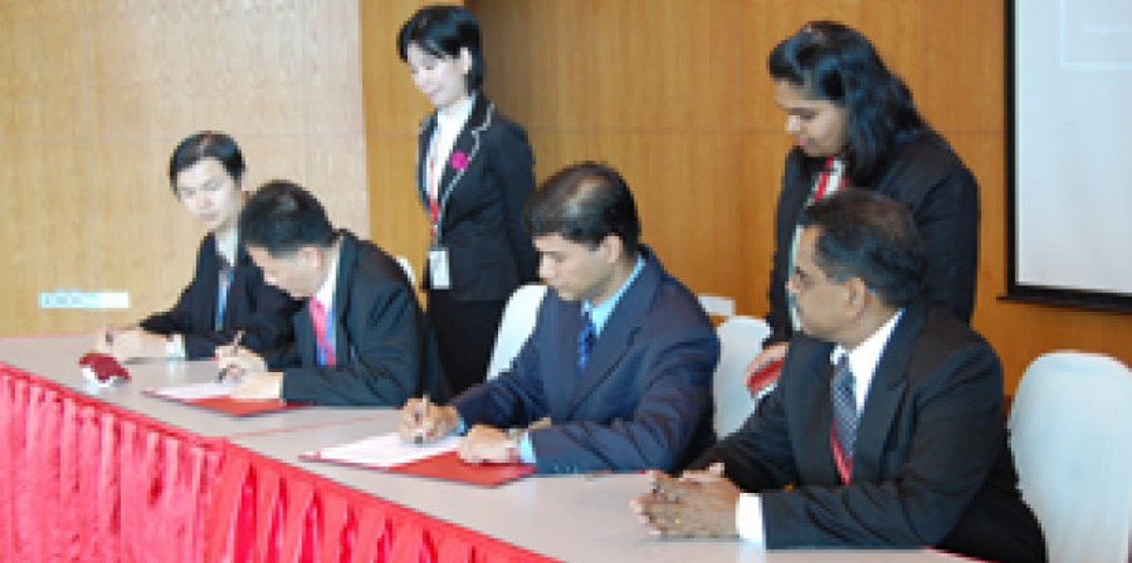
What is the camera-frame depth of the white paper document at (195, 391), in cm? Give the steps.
Edge pixels: (149, 394), (234, 384)
Real size across the view ≈ 20.4 cm
Apparent size = √((234 - 149)² + (394 - 384)²) = 86 px
Focal length ≈ 1340 px
Distance from the camera = focal length × real size / apparent size = 1340 × 20.4 / 86 = 317.9 cm
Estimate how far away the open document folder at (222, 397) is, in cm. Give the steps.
Edge pixels: (145, 392), (299, 407)
Real size across the view ≈ 35.8 cm
Apparent size = √((299 - 145)² + (407 - 392)²) = 155 px
Distance from the camera = focal length × real size / apparent size = 1340 × 35.8 / 155 = 309.5 cm
